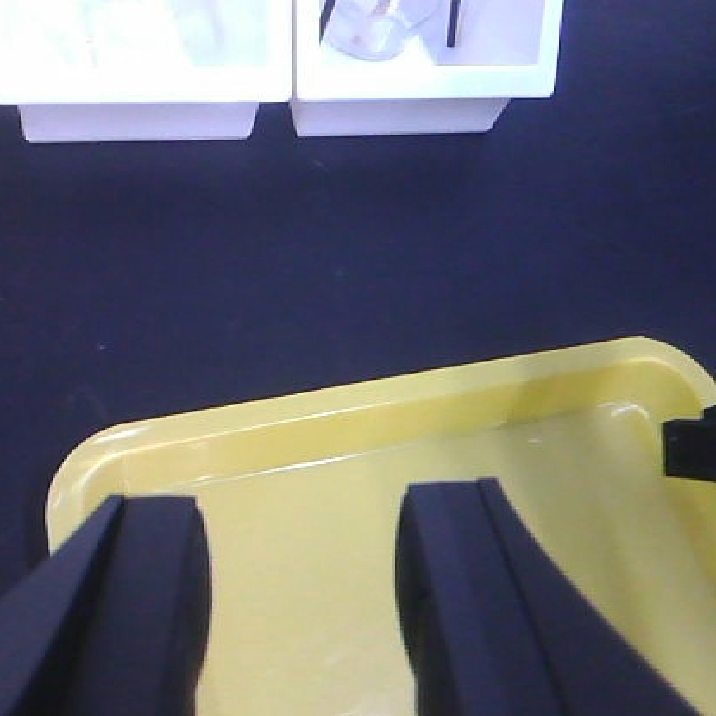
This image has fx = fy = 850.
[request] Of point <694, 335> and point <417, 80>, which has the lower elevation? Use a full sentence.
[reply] The one that's lower is point <694, 335>.
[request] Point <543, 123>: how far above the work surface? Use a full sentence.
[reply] Relative to the work surface, the height of point <543, 123> is 0.0 cm.
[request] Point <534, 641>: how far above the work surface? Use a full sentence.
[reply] Measured up from the work surface, point <534, 641> is at 29.7 cm.
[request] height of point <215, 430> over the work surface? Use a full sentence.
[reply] Measured up from the work surface, point <215, 430> is at 3.3 cm.
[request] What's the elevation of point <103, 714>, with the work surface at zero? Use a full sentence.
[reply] Point <103, 714> is 29.3 cm above the work surface.
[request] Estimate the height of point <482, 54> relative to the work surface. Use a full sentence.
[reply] Point <482, 54> is 3.4 cm above the work surface.
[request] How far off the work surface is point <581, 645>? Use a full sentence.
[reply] Point <581, 645> is 30.1 cm above the work surface.
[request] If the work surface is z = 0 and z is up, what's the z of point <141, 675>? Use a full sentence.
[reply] Measured up from the work surface, point <141, 675> is at 29.1 cm.
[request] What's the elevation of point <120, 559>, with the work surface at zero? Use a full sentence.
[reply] Measured up from the work surface, point <120, 559> is at 28.0 cm.
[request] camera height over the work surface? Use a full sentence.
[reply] The camera is 37.9 cm above the work surface.
